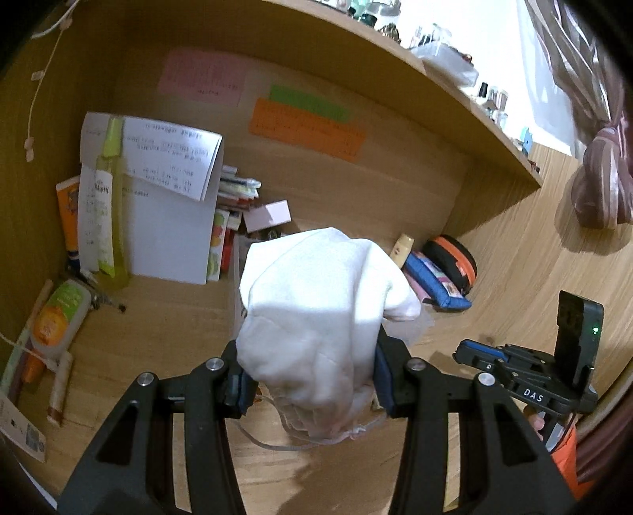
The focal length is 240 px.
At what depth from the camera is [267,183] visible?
0.407m

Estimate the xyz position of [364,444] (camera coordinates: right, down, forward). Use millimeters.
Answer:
(49, 189, 188)

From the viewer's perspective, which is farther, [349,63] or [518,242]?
[518,242]

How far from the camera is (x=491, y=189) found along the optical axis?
1.469 ft

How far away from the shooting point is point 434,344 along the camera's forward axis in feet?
1.218

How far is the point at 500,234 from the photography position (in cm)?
42.4

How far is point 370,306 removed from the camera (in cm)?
9.1

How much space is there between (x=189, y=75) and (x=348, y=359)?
427 millimetres

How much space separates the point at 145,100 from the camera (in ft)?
0.841

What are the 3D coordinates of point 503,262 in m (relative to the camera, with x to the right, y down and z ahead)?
(0.404, 0.014, 0.412)

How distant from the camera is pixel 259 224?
36.3cm

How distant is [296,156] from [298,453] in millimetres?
421

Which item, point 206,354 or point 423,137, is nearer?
point 206,354

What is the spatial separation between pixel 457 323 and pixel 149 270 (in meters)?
0.583

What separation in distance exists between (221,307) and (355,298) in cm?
26.1

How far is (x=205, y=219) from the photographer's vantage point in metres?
0.281

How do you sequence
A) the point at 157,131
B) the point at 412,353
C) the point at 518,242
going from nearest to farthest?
the point at 157,131
the point at 412,353
the point at 518,242

